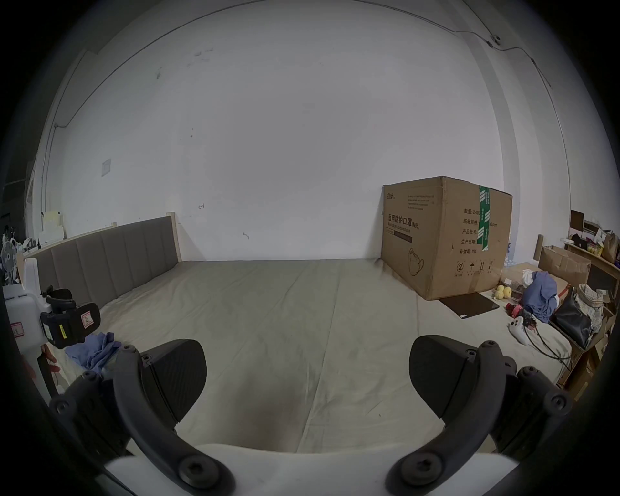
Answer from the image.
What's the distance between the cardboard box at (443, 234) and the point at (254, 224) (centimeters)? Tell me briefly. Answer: The distance separating the cardboard box at (443, 234) and the point at (254, 224) is roughly 106.2 centimeters.
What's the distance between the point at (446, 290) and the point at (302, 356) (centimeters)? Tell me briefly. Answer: The distance separating the point at (446, 290) and the point at (302, 356) is roughly 64.3 centimeters.
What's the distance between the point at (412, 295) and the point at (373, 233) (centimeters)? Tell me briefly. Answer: The distance separating the point at (412, 295) and the point at (373, 233) is roughly 58.0 centimeters.
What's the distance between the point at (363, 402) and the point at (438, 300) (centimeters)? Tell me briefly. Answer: The distance separating the point at (363, 402) and the point at (438, 300) is roughly 56.3 centimeters.
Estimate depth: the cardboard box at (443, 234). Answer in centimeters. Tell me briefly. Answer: The cardboard box at (443, 234) is at a depth of 57.3 centimeters.
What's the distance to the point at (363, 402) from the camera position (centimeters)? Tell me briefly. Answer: The range from the camera to the point at (363, 402) is 27.6 centimeters.
